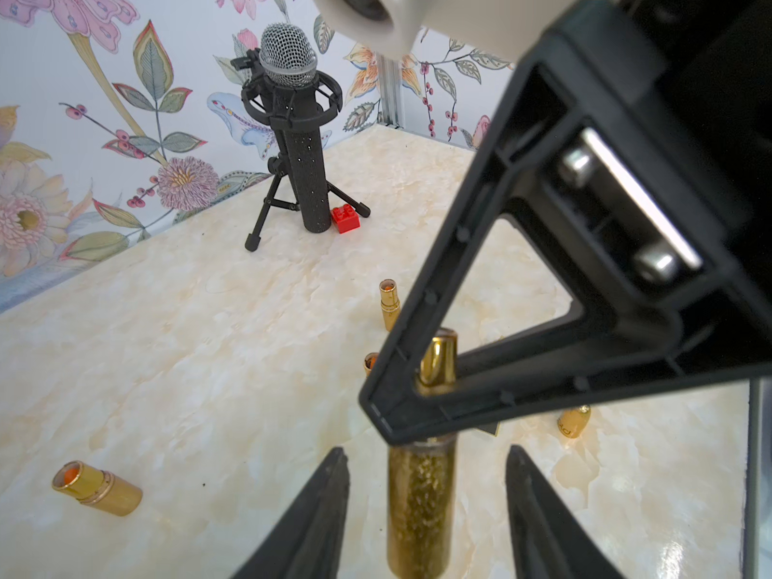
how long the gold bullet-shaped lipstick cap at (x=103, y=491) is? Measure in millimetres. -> 57 millimetres
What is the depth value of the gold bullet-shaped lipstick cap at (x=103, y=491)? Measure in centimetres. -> 22.2 centimetres
